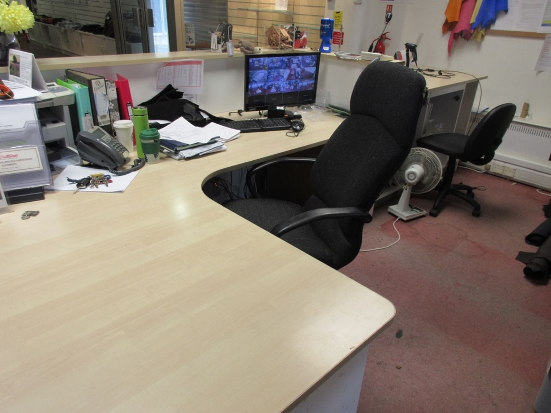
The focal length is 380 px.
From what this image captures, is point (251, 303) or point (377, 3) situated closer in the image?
point (251, 303)

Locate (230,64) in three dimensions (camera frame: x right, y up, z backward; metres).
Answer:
(-0.29, 0.90, -2.41)

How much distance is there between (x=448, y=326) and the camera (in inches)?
76.0

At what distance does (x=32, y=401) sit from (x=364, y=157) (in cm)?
122

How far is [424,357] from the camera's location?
1757 mm

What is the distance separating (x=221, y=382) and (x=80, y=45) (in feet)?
17.7

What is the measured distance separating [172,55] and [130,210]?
124 centimetres

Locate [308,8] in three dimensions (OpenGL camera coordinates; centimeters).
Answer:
(34, 200, -384)

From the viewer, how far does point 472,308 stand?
2.06 meters

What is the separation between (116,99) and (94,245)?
0.93m

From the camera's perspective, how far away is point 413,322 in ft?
6.40

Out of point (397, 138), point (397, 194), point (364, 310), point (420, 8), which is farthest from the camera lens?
point (420, 8)

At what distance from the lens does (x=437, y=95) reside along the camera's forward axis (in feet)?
9.23

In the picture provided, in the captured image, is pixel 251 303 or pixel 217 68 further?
pixel 217 68

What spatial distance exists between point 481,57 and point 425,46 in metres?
0.61

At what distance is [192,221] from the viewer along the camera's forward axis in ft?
4.02

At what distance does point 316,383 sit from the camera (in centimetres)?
72

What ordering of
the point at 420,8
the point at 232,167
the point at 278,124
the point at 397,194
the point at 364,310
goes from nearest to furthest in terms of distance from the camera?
1. the point at 364,310
2. the point at 232,167
3. the point at 278,124
4. the point at 397,194
5. the point at 420,8

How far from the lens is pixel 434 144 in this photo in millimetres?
2910

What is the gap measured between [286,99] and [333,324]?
5.98ft

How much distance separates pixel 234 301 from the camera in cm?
90

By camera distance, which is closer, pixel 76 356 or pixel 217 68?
pixel 76 356

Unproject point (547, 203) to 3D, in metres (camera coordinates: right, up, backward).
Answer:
(2.30, 0.02, -3.21)
